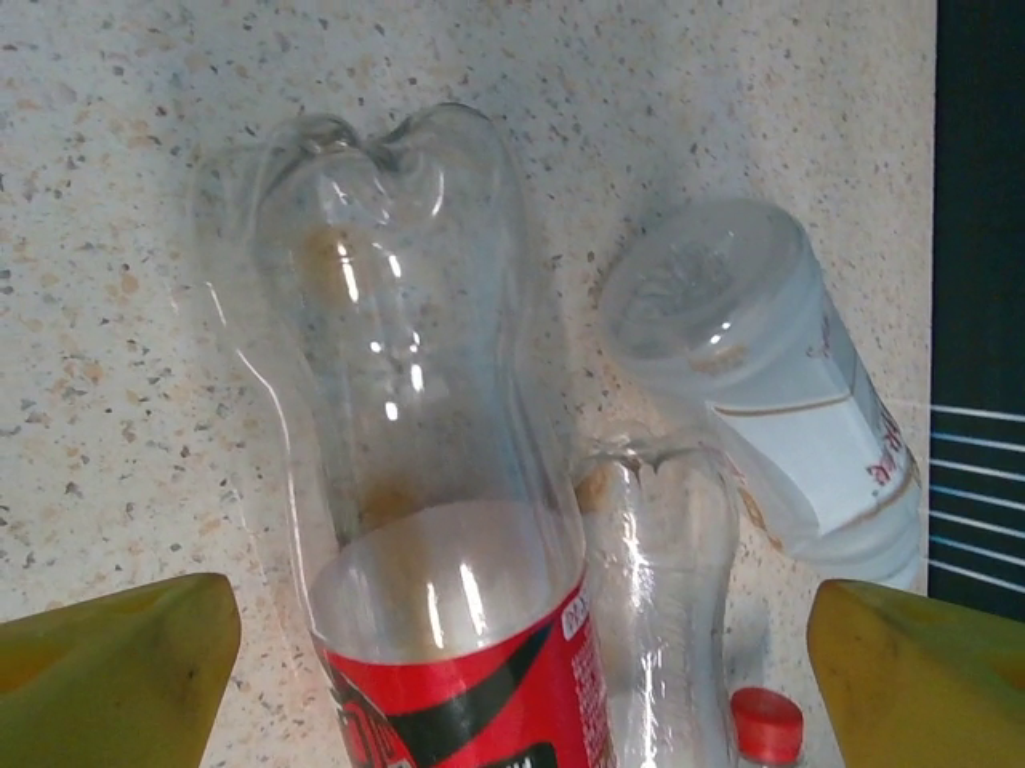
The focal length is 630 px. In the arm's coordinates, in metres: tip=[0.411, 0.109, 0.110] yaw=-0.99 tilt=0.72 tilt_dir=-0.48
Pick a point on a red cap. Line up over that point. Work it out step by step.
Red cap: at (771, 720)
Going straight down, the gripper lands at: (309, 469)
Offset right in the picture ≈ 0.170 m
Offset up in the picture ≈ -0.127 m
Picture right, in the arm's axes = (cos(yaw), sin(yaw)) = (cos(-0.99), sin(-0.99)) = (0.549, -0.836)
Picture up, in the arm's axes = (-sin(yaw), cos(yaw)) = (0.836, 0.549)
Move = offset right · picture right + offset up · picture up = 0.170 · (0.549, -0.836) + (-0.127) · (0.836, 0.549) = (-0.013, -0.212) m
Goal = tip + move = (0.411, 0.109) + (-0.013, -0.212) = (0.398, -0.103) m
Length of the move = √((-0.013)² + (-0.212)²) = 0.212 m
Already lined up (within 0.02 m)? 0.212 ≥ 0.02, so no
